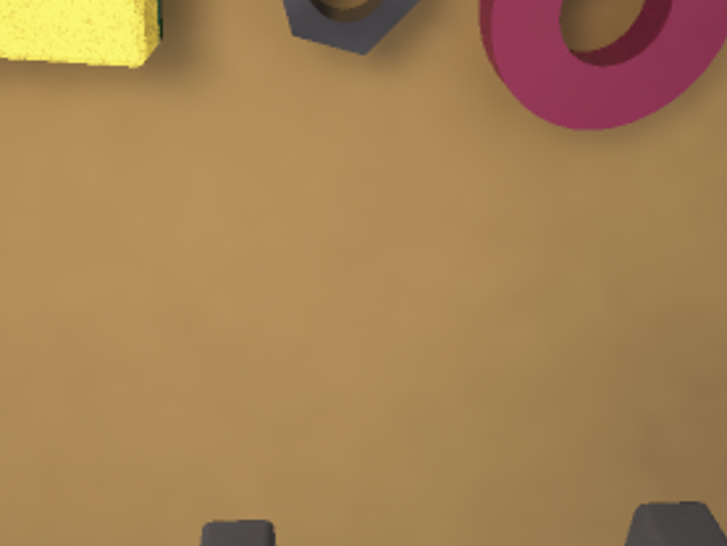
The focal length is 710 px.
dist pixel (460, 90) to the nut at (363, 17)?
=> 4.7 centimetres
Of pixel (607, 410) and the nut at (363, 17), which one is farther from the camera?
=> pixel (607, 410)
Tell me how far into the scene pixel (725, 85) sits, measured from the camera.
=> 24.9 centimetres
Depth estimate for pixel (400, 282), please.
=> 28.0 centimetres
